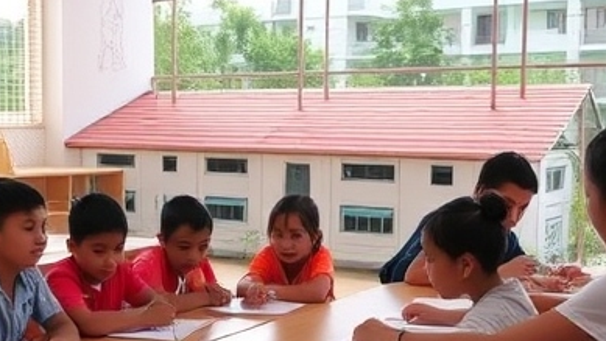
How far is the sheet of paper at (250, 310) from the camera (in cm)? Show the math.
Endpoints: (210, 307), (298, 309)
Physical span ≈ 26.9 cm
Span in pixels = √((298 − 210)² + (309 − 307)²) = 88 px
Focal length ≈ 930 px
Distance from the camera = focal length × physical span ÷ span in pixels = 930 × 26.9 ÷ 88 = 284.3 cm
